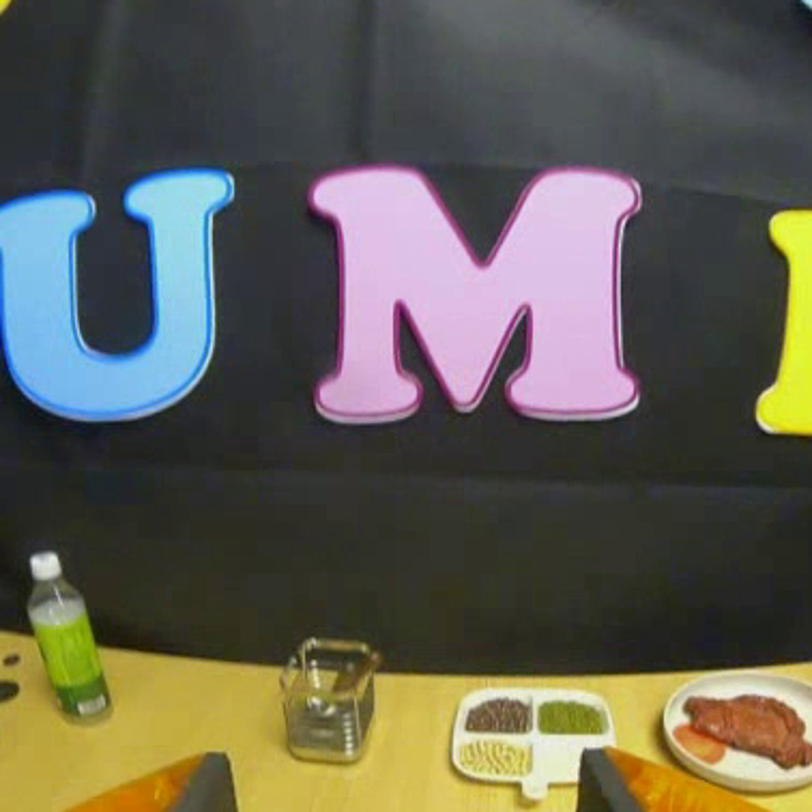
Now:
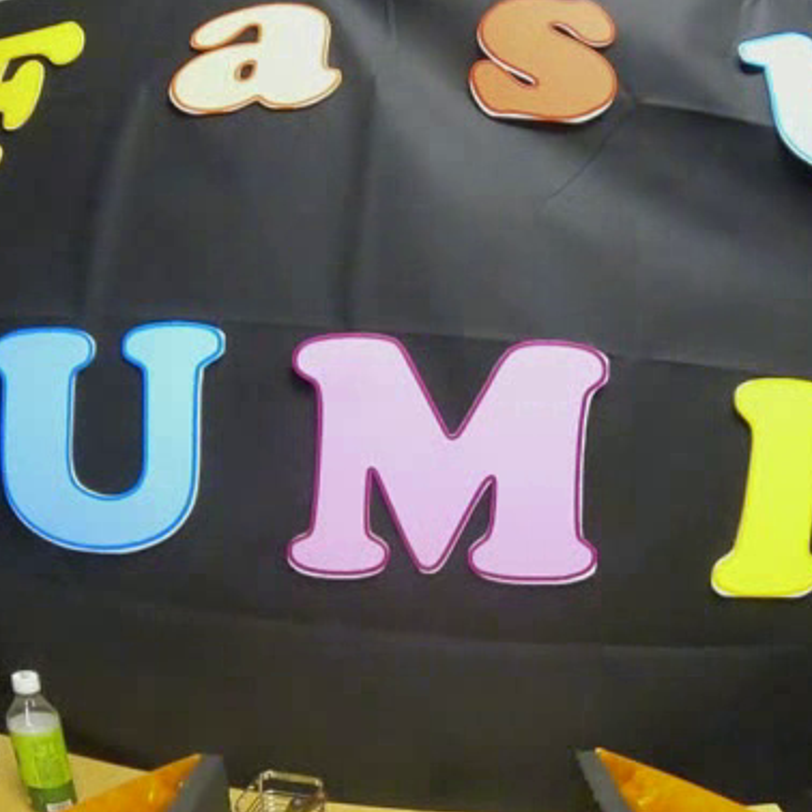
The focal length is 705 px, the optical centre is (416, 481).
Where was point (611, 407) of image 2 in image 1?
[644, 234]
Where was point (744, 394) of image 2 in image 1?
[779, 224]
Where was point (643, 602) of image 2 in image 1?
[688, 437]
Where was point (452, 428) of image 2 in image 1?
[481, 257]
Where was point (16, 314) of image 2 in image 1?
[8, 187]
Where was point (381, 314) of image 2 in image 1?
[399, 148]
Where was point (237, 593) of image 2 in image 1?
[263, 447]
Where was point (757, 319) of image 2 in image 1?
[785, 155]
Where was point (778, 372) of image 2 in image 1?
[811, 205]
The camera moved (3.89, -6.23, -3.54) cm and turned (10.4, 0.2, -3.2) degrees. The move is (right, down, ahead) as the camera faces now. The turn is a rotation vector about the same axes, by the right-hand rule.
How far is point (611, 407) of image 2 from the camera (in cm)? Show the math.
Same point in image 1: (644, 234)
Lens distortion: too large to triangulate
Depth ~ 78.9 cm
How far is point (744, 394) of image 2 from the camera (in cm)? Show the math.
Same point in image 1: (779, 224)
Lens distortion: too large to triangulate
Depth ~ 78.0 cm
